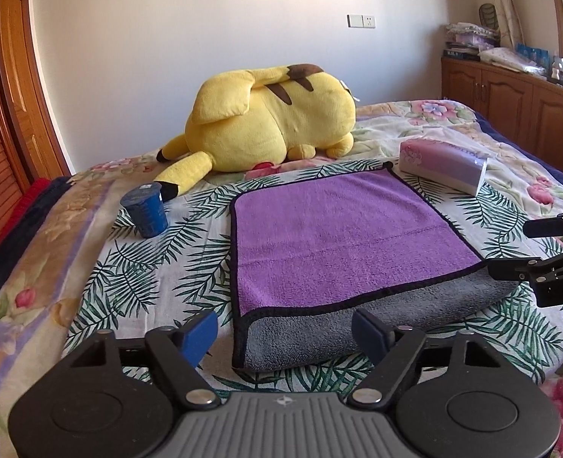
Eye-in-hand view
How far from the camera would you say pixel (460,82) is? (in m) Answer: 1.324 metres.
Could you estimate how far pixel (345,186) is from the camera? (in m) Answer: 0.436 metres.
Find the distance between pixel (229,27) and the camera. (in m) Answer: 1.210 metres.
